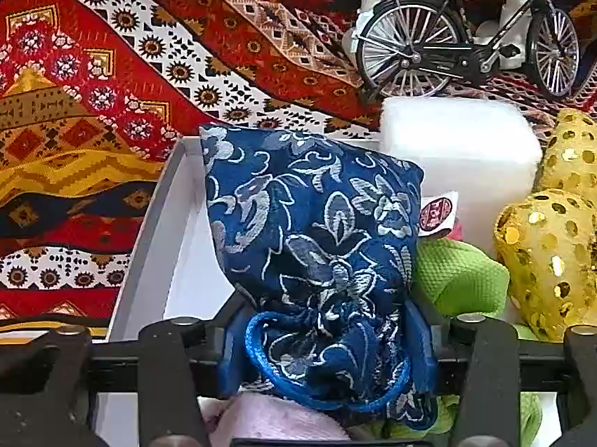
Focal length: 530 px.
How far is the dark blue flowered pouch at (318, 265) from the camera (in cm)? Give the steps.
Real size ≈ 7.1 cm
Endpoints: (310, 134), (329, 414)
Size in the image = √((329 − 310)² + (414 − 134)²) = 281 px
Depth = focal length × real size ÷ size in the image = 530 × 7.1 ÷ 281 = 13.4 cm
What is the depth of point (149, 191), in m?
0.254
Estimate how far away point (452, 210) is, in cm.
18.0
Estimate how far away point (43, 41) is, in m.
0.261
